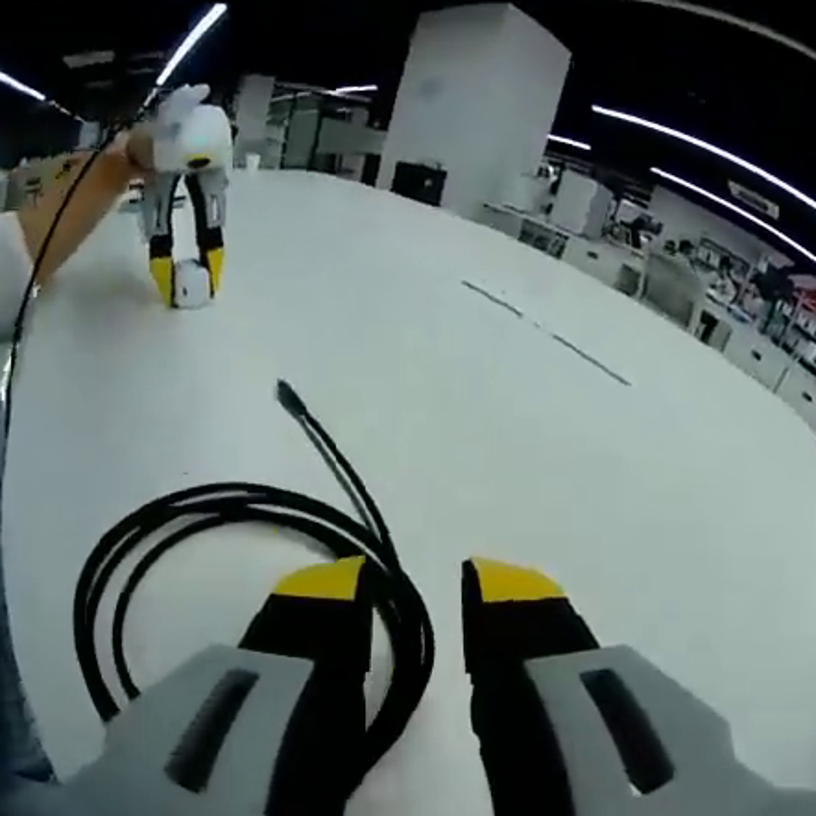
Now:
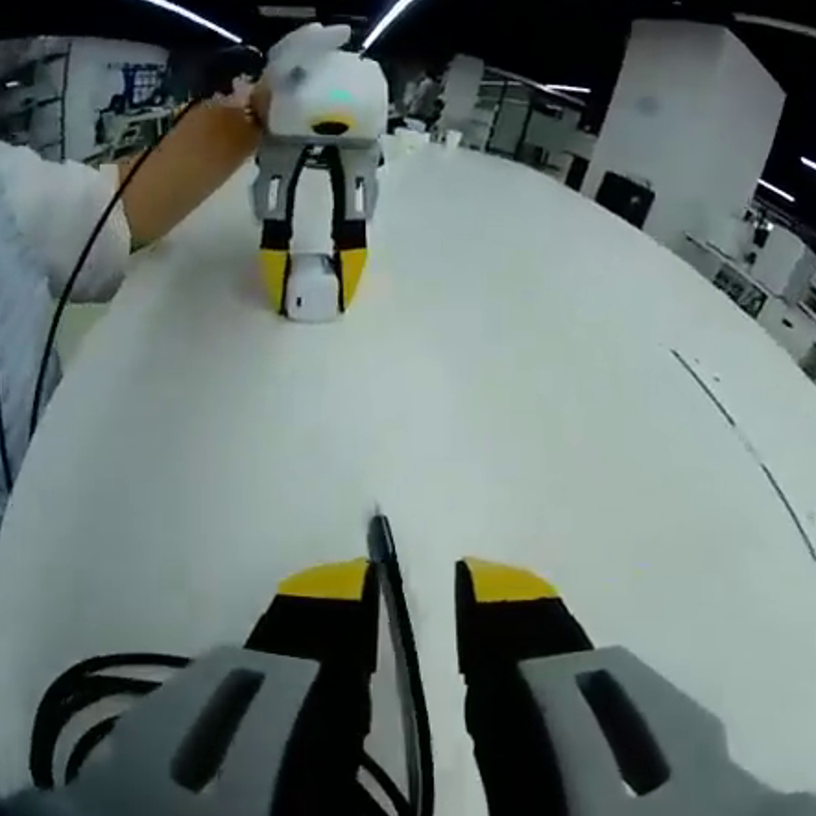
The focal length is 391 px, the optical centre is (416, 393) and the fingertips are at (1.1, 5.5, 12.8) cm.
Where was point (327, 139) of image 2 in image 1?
[194, 170]
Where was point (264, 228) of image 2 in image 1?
[151, 243]
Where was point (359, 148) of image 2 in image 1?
[210, 173]
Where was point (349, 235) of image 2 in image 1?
[210, 239]
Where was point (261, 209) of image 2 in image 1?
[148, 229]
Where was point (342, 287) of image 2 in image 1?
[211, 277]
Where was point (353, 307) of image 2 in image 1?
[220, 293]
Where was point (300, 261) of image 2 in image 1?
[180, 263]
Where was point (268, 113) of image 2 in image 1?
[152, 156]
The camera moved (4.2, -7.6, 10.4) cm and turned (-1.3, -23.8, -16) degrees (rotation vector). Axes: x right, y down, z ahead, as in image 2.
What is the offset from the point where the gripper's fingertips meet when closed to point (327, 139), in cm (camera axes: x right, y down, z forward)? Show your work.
Match in image 1: (194, 170)
Lens distortion: too large to triangulate
Depth by eye ≈ 21.3 cm
Right of the camera ≈ -5.8 cm
Down from the camera ≈ -16.8 cm
From the fingertips = (right, down, depth) − fingertips = (-5.8, -16.8, 21.3) − (1.1, 5.5, 12.8) = (-6.9, -22.3, 8.5) cm
Between the fingers? no
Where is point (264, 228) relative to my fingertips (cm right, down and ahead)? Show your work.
Match in image 1: (151, 243)
Lens distortion: too large to triangulate
Depth by eye ≈ 24.0 cm
Right of the camera ≈ -10.5 cm
Down from the camera ≈ -11.6 cm
From the fingertips = (right, down, depth) − fingertips = (-10.5, -11.6, 24.0) − (1.1, 5.5, 12.8) = (-11.6, -17.1, 11.2) cm
Between the fingers? no
